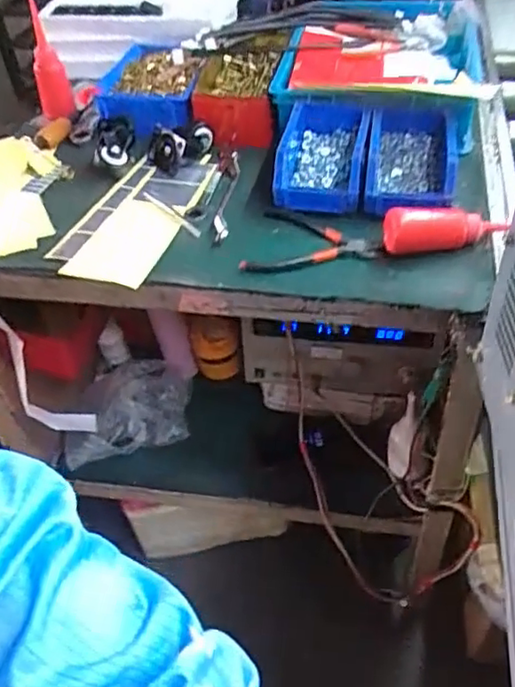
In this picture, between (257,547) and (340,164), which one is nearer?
(340,164)

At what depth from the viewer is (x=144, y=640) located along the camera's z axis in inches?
11.53

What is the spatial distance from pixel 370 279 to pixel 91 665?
0.460m

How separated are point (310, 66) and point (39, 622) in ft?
2.625

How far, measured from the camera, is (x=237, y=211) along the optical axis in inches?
29.87

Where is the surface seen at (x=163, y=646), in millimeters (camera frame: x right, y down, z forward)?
(-45, 145, 295)

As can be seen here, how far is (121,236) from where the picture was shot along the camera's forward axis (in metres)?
0.783

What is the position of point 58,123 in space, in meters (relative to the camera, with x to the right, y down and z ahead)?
(-0.299, -0.330, 0.931)

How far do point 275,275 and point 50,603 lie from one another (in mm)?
438

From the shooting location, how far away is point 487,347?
1.780 feet

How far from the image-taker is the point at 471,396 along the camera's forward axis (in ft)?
2.218

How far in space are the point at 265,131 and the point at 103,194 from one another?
235 millimetres

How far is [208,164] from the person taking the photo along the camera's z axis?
0.836m

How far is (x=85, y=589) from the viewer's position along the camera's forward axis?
1.010 feet

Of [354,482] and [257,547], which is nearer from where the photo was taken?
[354,482]

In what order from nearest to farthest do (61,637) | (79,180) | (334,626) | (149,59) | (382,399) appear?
(61,637)
(79,180)
(149,59)
(382,399)
(334,626)

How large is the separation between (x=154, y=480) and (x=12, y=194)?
1.564ft

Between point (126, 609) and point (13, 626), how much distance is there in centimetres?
5.2

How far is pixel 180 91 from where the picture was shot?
870mm

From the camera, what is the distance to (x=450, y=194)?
68.3cm

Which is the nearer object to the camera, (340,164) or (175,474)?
(340,164)

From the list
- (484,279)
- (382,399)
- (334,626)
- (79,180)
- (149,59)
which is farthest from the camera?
(334,626)

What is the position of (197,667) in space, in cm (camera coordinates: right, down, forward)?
(-2.7, 14.6, 27.6)
